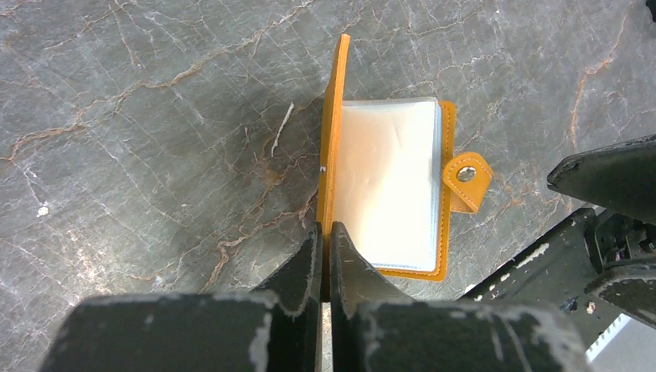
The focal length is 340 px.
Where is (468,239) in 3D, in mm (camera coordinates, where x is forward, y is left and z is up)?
(259, -107, -41)

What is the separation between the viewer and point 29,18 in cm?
15.4

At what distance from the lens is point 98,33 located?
16.5 cm

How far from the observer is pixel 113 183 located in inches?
6.49

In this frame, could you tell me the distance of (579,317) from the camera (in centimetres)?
30.8

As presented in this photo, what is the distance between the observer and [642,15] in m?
0.39

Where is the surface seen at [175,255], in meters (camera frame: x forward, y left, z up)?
(0.175, 0.077, -0.035)

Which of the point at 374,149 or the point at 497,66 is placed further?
the point at 497,66

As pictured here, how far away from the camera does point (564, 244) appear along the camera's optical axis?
1.014ft

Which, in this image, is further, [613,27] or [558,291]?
[613,27]

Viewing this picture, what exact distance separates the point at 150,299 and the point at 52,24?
0.18 m

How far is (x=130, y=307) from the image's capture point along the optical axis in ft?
0.11

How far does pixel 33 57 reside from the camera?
15.4cm

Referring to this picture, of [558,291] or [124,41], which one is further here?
[558,291]

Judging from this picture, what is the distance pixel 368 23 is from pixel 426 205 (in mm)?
130

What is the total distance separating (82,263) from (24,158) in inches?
2.05

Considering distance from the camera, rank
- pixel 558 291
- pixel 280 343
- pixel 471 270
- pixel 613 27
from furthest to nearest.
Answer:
pixel 613 27
pixel 558 291
pixel 471 270
pixel 280 343

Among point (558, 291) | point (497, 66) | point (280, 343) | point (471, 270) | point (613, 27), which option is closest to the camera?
point (280, 343)

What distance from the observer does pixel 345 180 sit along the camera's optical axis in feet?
0.64

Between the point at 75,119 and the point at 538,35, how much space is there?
1.166 ft

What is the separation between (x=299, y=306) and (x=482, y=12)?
29.4 cm

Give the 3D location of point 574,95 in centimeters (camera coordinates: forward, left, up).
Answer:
(32.5, -23.6, 8.7)
